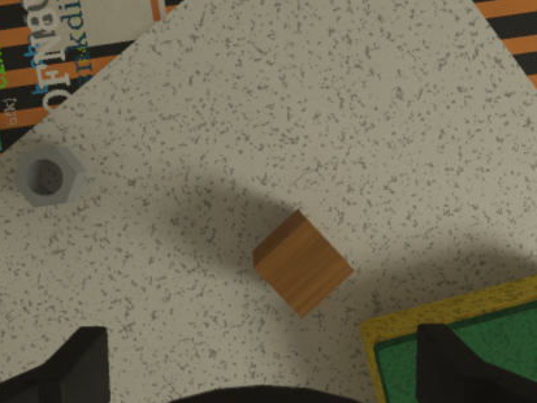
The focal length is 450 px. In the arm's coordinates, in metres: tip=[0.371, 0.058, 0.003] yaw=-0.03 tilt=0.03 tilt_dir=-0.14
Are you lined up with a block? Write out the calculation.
Block: pixel (301, 264)
Where the gripper would land: (255, 286)
Error right in the image: about 0.018 m
Error up in the image: about 0.019 m
Image right, in the arm's axes = (cos(yaw), sin(yaw)) = (cos(-0.03), sin(-0.03)) = (1.000, -0.030)
Image up, in the arm's axes = (-sin(yaw), cos(yaw)) = (0.030, 1.000)
Move = error right * image right + error up * image up = 0.018 * (1.000, -0.030) + 0.019 * (0.030, 1.000) = (0.019, 0.018) m
New position = tip + move = (0.371, 0.058) + (0.019, 0.018) = (0.390, 0.076) m
Length of the move = sqrt(0.019^2 + 0.018^2) = 0.026 m
Lined up (within 0.02 m)? 0.026 >= 0.02, so no
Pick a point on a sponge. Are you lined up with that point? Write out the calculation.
Sponge: pixel (496, 328)
Where the gripper would land: (255, 286)
Error right in the image: about 0.103 m
Error up in the image: about -0.012 m
Image right, in the arm's axes = (cos(yaw), sin(yaw)) = (cos(-0.03), sin(-0.03)) = (1.000, -0.030)
Image up, in the arm's axes = (-sin(yaw), cos(yaw)) = (0.030, 1.000)
Move = error right * image right + error up * image up = 0.103 * (1.000, -0.030) + (-0.012) * (0.030, 1.000) = (0.103, -0.015) m
New position = tip + move = (0.371, 0.058) + (0.103, -0.015) = (0.474, 0.043) m
Length of the move = sqrt(0.103^2 + (-0.015)^2) = 0.104 m
Lined up (within 0.02 m)? 0.104 >= 0.02, so no
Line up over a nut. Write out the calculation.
Nut: pixel (33, 180)
Where the gripper would land: (255, 286)
Error right in the image: about -0.103 m
Error up in the image: about 0.055 m
Image right, in the arm's axes = (cos(yaw), sin(yaw)) = (cos(-0.03), sin(-0.03)) = (1.000, -0.030)
Image up, in the arm's axes = (-sin(yaw), cos(yaw)) = (0.030, 1.000)
Move = error right * image right + error up * image up = -0.103 * (1.000, -0.030) + 0.055 * (0.030, 1.000) = (-0.101, 0.058) m
New position = tip + move = (0.371, 0.058) + (-0.101, 0.058) = (0.270, 0.116) m
Length of the move = sqrt((-0.101)^2 + 0.058^2) = 0.116 m
Lined up to begin with (within 0.02 m)? 0.116 >= 0.02, so no
